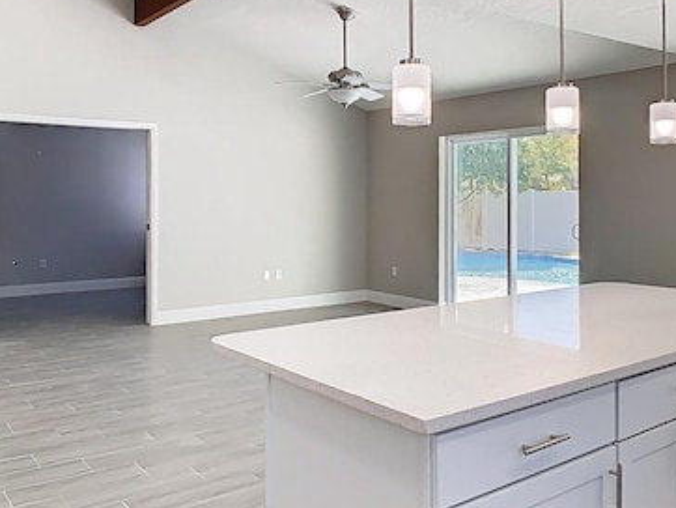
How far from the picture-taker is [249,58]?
24.7ft

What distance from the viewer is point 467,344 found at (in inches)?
78.7

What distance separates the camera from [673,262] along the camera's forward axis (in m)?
5.64

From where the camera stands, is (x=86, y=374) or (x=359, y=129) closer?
(x=86, y=374)

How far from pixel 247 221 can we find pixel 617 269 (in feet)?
13.0

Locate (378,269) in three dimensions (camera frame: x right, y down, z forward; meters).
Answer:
(0.52, 0.19, 8.68)

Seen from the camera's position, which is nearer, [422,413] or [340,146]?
[422,413]

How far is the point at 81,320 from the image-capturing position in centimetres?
759

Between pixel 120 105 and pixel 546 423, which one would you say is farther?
pixel 120 105

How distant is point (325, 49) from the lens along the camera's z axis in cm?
667

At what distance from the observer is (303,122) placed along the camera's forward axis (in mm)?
8069

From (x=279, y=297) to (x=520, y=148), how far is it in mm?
3250

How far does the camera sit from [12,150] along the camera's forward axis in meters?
9.34

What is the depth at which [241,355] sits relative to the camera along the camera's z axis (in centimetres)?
190

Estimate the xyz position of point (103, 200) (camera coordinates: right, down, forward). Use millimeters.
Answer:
(-3497, -814, 10205)

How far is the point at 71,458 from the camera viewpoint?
11.9 ft

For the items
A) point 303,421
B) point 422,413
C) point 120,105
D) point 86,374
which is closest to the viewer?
point 422,413

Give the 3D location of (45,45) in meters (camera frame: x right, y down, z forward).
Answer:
(-2.76, -1.98, 6.37)

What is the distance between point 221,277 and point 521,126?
3.63m

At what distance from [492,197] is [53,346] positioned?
4.63m

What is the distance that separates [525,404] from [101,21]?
21.0 feet

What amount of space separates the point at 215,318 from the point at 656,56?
5079 millimetres

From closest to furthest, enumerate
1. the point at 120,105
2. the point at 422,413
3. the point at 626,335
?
the point at 422,413
the point at 626,335
the point at 120,105
